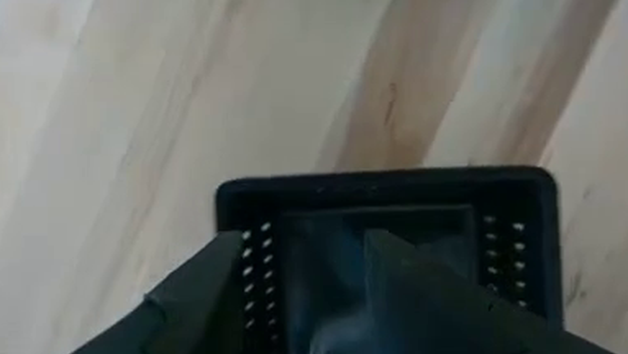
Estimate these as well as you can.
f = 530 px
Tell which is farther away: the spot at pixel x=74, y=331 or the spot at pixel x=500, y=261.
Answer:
The spot at pixel x=74, y=331.
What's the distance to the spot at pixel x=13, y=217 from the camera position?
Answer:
0.261 metres.
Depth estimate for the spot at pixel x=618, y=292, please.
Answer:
0.241 metres.
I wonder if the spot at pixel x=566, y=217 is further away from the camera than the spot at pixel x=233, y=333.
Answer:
Yes.
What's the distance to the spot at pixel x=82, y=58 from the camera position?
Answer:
0.254 metres.
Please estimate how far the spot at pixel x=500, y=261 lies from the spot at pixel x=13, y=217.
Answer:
0.233 metres.
